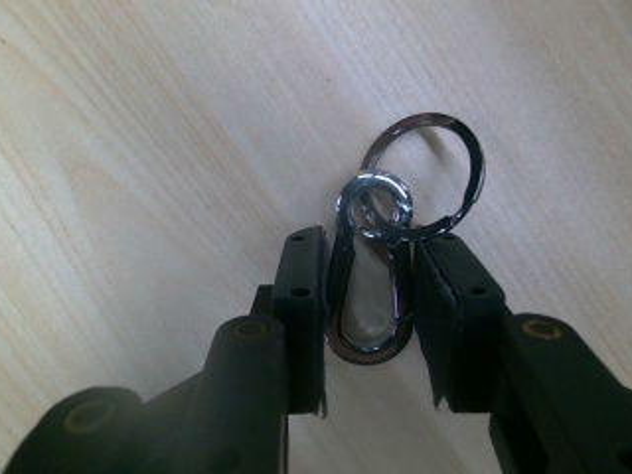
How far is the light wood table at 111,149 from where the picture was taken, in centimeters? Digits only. 11.0
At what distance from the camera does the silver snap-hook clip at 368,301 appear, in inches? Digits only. 3.7
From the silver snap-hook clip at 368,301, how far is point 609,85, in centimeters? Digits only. 8.0
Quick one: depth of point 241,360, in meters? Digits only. 0.064
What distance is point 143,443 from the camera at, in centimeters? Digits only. 6.0
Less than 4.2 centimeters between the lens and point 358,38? no
